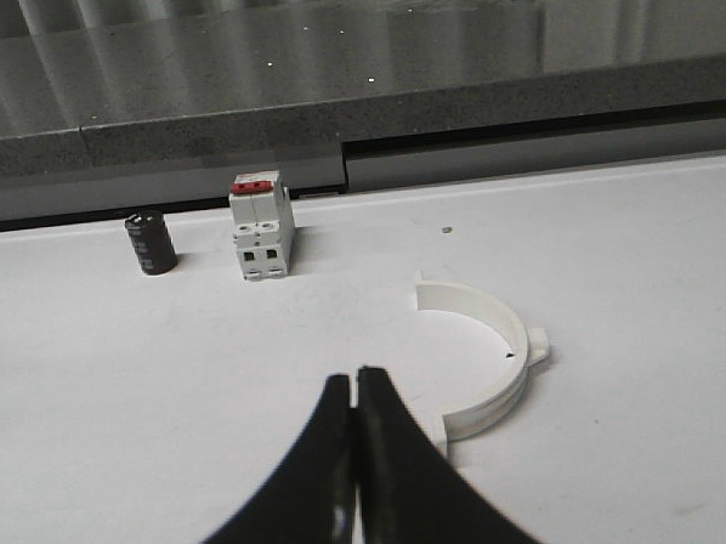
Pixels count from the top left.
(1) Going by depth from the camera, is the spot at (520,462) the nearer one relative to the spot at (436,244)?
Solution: yes
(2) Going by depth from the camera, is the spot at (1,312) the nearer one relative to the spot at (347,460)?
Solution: no
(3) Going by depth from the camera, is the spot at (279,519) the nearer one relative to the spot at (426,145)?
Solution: yes
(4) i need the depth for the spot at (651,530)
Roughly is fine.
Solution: 267 mm.
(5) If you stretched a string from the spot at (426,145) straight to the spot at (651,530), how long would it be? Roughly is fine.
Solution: The distance is about 382 mm.
